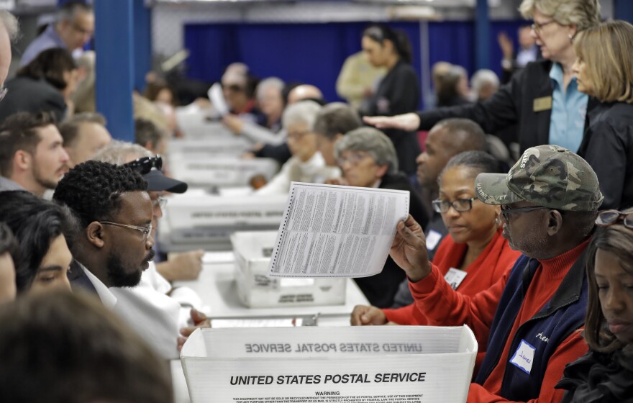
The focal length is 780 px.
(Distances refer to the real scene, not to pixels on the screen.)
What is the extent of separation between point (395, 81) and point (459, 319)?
384 centimetres

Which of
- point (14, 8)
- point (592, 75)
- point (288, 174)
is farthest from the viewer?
point (14, 8)

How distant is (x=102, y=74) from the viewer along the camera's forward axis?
156 inches

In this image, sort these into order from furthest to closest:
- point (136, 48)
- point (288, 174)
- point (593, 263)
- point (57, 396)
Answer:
point (136, 48) → point (288, 174) → point (593, 263) → point (57, 396)

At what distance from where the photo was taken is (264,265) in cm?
279

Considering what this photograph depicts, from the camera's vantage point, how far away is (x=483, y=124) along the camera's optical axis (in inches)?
145

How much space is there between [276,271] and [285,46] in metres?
12.8

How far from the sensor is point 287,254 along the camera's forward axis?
73.4 inches

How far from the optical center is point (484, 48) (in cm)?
1018

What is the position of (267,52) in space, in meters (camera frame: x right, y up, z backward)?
(-0.90, 2.74, -14.39)

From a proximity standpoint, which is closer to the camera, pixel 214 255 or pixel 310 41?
pixel 214 255

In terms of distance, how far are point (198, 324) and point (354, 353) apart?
89 cm

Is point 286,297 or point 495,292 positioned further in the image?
point 286,297

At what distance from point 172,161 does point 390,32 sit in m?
2.00

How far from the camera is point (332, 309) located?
285cm

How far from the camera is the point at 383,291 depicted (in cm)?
338

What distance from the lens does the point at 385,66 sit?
254 inches

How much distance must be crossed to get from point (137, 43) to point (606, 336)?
9.58m

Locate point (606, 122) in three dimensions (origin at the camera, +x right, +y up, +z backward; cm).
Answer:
(98, 27, -265)

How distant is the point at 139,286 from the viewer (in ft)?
8.05

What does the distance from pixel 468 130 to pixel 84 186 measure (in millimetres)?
1826

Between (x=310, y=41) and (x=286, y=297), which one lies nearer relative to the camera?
(x=286, y=297)

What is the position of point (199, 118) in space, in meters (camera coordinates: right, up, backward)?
(-1.50, 1.07, -10.08)
